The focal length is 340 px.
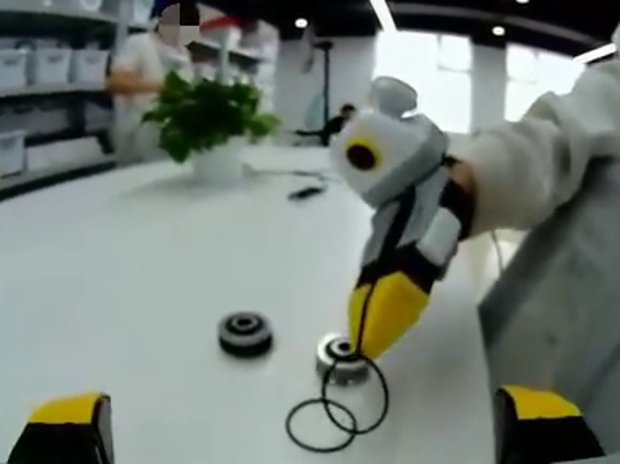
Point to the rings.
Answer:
(339,410)

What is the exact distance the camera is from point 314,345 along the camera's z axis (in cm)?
26.4

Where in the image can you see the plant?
(206, 108)

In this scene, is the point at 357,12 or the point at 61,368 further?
the point at 357,12

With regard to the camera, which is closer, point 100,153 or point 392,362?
point 392,362

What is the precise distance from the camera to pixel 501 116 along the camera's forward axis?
4518mm

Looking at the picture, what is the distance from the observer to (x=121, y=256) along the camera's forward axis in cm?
41.4

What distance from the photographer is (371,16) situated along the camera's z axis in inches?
181.78

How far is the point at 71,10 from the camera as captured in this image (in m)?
1.484

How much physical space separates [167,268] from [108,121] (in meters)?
2.828

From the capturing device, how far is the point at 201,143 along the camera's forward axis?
0.804 metres

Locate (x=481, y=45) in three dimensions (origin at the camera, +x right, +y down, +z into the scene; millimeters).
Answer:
(2718, -2946, 4325)

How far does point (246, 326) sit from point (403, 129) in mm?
185

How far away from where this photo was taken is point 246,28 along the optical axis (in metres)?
3.859

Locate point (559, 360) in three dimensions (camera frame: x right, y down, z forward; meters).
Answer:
(0.209, 0.105, 0.213)

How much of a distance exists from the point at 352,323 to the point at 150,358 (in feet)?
0.523

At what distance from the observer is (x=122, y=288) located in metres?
0.332

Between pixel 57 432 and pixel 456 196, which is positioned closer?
pixel 57 432

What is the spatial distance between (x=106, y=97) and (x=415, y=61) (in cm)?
441.3
